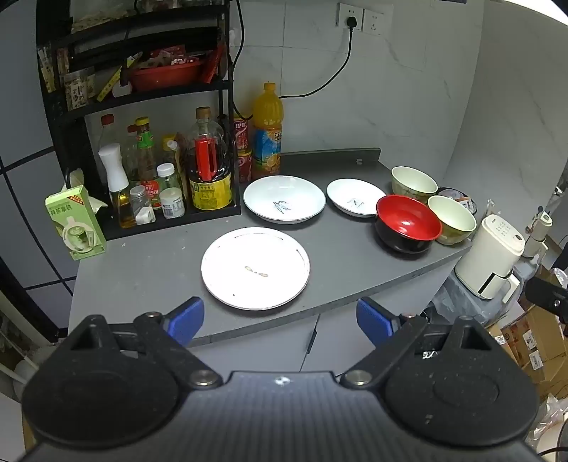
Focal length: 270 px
The distance from the camera to the flat white plate at [255, 268] is 50 cm.
Relative to the camera, the counter at [149, 270] sits at a depth of 48 cm.
Going straight from the counter at [149, 270] to the flat white plate at [255, 268] covers 22 cm.
The distance from the camera to point [255, 421] is 4 cm.
Along the camera's viewing axis, point [478, 281] is 73 cm out.
